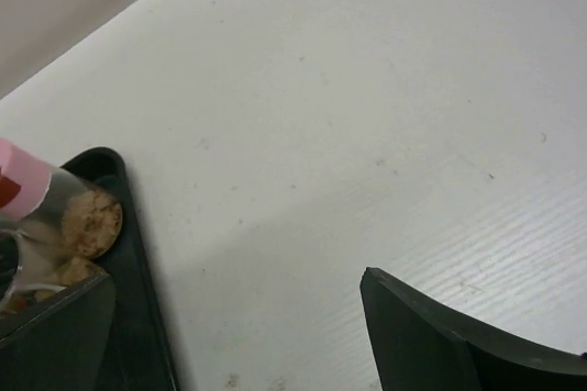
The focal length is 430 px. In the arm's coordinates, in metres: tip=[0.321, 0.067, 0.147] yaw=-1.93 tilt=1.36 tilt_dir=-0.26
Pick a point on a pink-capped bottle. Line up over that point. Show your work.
Pink-capped bottle: pixel (8, 174)
Where the gripper would land: (338, 346)
Offset right in the picture ≈ -0.172 m
Offset up in the picture ≈ 0.102 m
Picture right, in the arm's axes = (cos(yaw), sin(yaw)) = (cos(-1.93), sin(-1.93)) = (-0.352, -0.936)
Picture up, in the arm's axes = (-sin(yaw), cos(yaw)) = (0.936, -0.352)
Move = offset right · picture right + offset up · picture up = -0.172 · (-0.352, -0.936) + 0.102 · (0.936, -0.352) = (0.156, 0.125) m
Goal = tip + move = (0.321, 0.067) + (0.156, 0.125) = (0.477, 0.192) m
Distance to move = √(0.156² + 0.125²) = 0.200 m
Lined up before the move (within 0.02 m)? 0.200 ≥ 0.02, so no
